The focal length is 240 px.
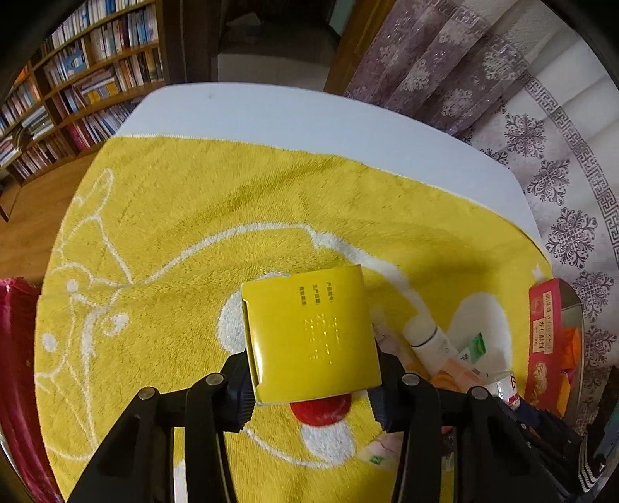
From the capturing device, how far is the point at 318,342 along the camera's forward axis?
7.8cm

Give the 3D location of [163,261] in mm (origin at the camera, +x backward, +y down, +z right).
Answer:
(-167, -9, -122)

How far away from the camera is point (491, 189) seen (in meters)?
0.319

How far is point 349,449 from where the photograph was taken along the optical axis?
151 mm

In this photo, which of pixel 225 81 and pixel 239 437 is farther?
pixel 225 81

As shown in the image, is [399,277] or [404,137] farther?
[404,137]

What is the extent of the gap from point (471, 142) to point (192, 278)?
2.293 feet

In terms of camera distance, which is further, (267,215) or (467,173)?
(467,173)

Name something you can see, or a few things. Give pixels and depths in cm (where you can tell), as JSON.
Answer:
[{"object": "white table", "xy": [309, 124], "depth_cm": 26.1}, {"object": "flat yellow box", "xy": [311, 332], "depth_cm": 7.9}, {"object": "yellow towel", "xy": [193, 240], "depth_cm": 17.8}, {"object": "patterned curtain", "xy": [542, 115]}]

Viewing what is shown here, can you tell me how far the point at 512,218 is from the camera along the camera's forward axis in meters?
0.310

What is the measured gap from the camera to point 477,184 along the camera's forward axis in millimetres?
309

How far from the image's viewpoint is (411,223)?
9.22 inches

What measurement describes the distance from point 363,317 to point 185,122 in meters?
0.309

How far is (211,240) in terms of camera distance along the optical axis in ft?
0.596

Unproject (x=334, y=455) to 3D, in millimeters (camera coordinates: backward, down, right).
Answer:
(-146, 145, 16)

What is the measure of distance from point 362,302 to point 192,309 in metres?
0.134

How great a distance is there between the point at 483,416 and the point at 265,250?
0.578 feet

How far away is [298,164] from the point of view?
225 millimetres
